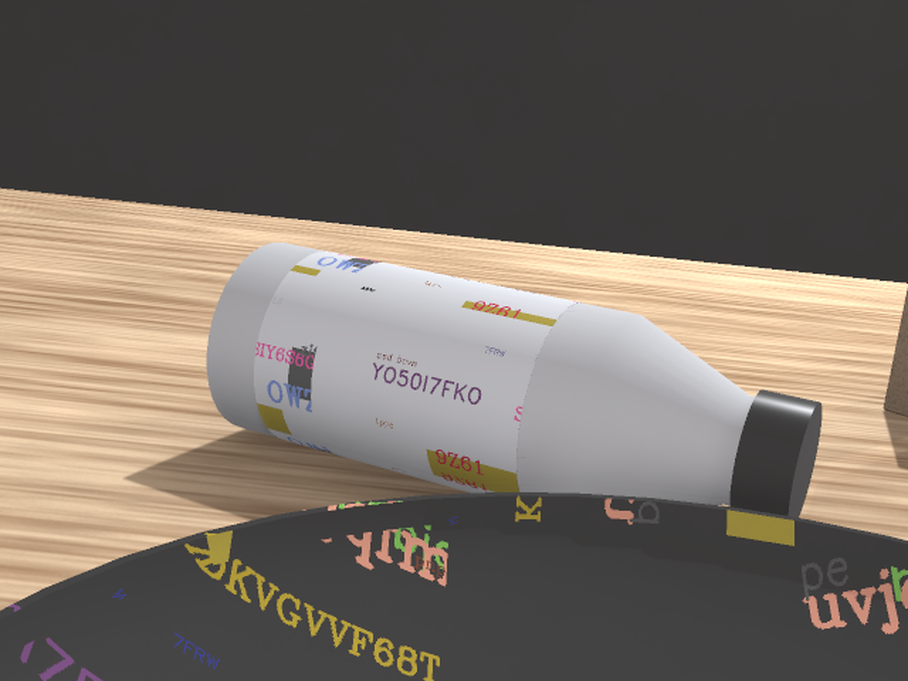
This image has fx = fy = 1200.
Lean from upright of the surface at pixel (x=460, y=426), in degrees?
4°
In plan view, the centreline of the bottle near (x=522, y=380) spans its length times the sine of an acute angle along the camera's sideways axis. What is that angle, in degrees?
65°
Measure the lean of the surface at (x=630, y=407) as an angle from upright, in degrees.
24°
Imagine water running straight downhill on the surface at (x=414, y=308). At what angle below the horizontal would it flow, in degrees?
37°
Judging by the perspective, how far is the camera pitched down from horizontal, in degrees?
15°
